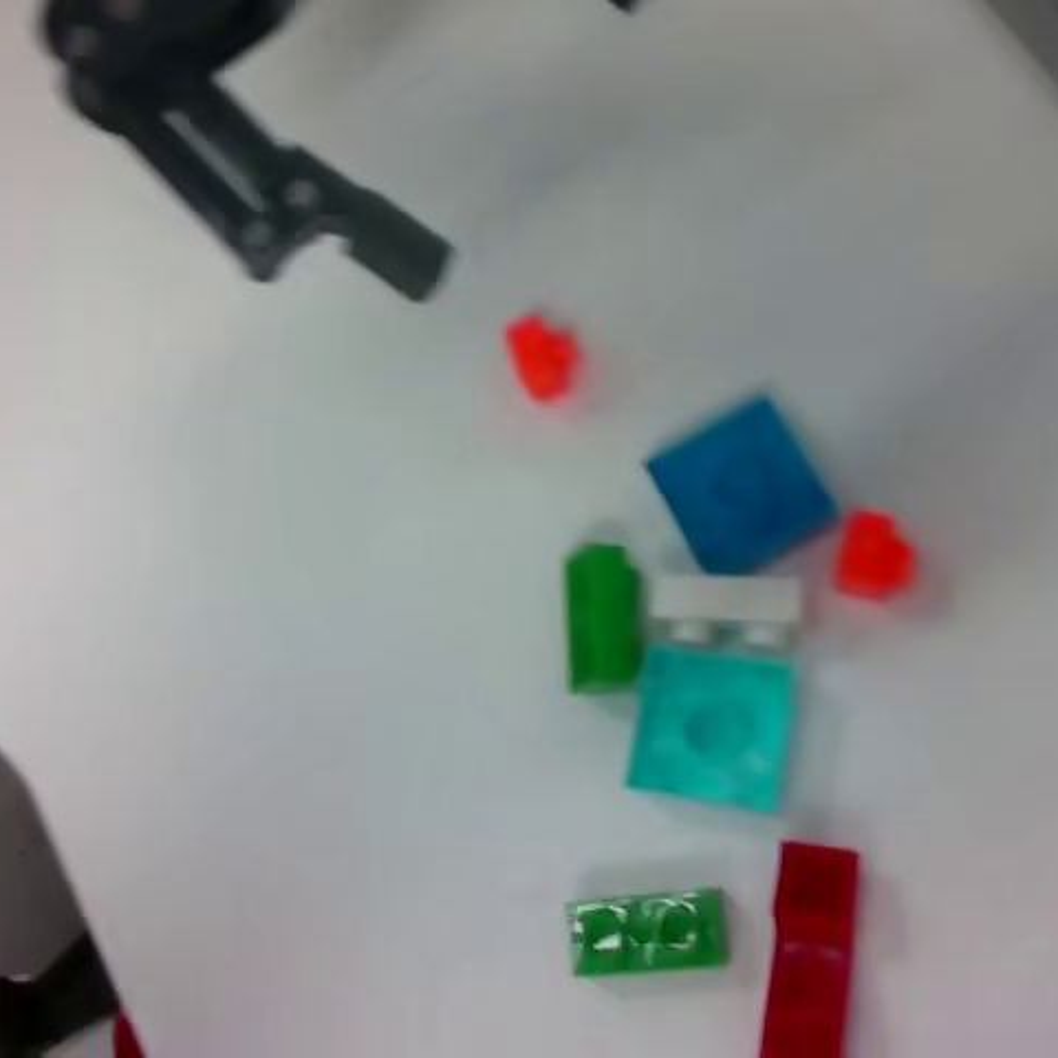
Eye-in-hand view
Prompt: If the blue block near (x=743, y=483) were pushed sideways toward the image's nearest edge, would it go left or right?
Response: right

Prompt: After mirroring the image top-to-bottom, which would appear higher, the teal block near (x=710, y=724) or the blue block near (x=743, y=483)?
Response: the teal block

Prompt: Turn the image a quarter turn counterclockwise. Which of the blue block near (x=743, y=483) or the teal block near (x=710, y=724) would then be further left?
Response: the blue block

